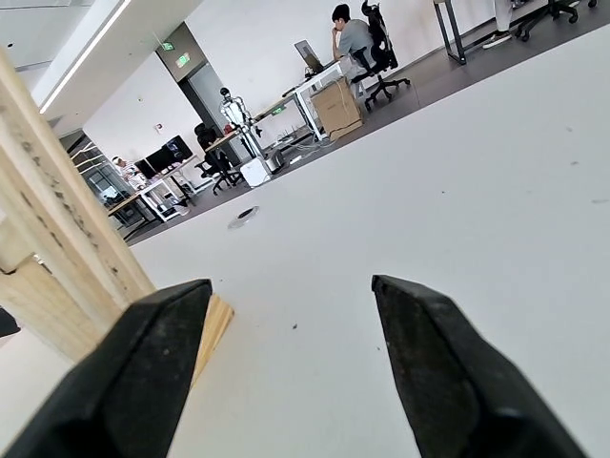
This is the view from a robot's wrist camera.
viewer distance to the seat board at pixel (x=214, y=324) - 234mm
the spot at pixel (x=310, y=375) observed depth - 164mm
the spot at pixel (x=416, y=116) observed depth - 378mm
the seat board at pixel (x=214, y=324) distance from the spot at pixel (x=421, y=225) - 178mm
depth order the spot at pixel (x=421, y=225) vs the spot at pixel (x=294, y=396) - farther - the spot at pixel (x=421, y=225)
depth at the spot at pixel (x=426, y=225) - 212mm
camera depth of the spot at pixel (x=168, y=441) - 71mm
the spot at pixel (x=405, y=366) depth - 77mm
